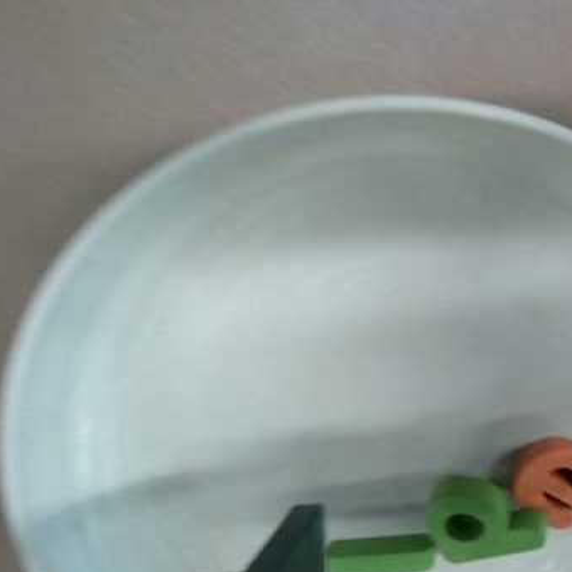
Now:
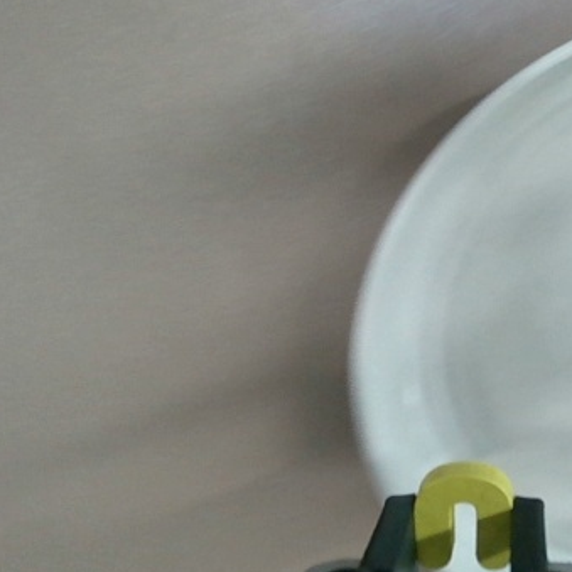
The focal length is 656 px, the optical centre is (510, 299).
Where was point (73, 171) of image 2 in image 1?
out of view
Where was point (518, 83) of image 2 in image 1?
[234, 137]
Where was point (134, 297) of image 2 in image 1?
out of view
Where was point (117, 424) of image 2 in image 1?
out of view
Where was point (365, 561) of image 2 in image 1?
on the gripper
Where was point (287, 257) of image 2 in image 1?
out of view
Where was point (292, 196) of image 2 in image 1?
out of view
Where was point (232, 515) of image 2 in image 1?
out of view
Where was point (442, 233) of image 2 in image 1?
[147, 273]
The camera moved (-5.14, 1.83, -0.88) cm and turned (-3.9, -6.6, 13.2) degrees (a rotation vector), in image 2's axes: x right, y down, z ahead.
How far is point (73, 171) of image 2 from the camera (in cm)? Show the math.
Match in image 1: out of view, so can't triangulate
Estimated depth ≈ 17.4 cm
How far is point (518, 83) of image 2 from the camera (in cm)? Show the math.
Match in image 1: (234, 137)
Lens distortion: small
Without the rotation = (234, 137) rotated by (3.9, 6.6, -13.2) degrees = (282, 155)
Shift in x = 282 - 518 = -236 px
Pixels from centre = 282 - 510 = -228 px
Depth = (focal length * move right - pixels from centre * move ahead) / shift = (656 * (-5.14) - (-228) * (-0.88)) / (-236) = (-3371.84 - 200.64) / (-236) = -3572.48 / (-236) = 15.1 cm
